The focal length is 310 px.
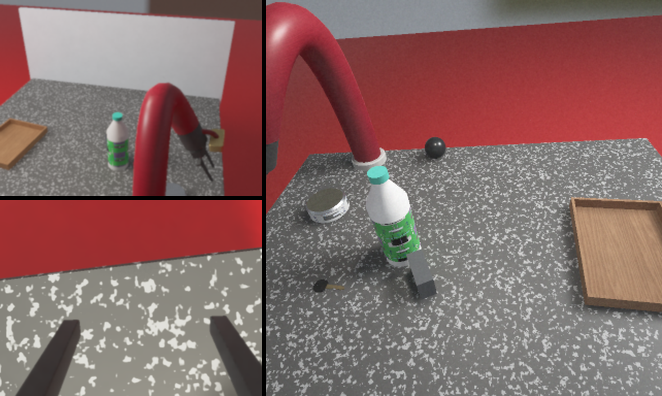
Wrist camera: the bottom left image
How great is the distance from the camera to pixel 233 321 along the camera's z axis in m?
0.179

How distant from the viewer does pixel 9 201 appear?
3.053 feet

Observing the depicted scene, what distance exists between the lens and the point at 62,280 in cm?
19.8

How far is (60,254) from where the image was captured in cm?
88.5

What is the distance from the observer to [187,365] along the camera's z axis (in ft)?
0.592

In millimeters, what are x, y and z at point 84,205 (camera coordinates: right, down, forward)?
(-134, -269, 893)

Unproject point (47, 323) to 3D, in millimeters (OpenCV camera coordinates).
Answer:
(-52, 16, 196)

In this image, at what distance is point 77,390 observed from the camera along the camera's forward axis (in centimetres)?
18.8

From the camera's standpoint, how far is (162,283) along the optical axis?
188mm

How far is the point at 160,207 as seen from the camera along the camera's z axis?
0.858m

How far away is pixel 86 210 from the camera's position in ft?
2.921

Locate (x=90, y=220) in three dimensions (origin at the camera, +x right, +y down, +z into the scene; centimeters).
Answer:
(-11.6, -22.5, 88.4)
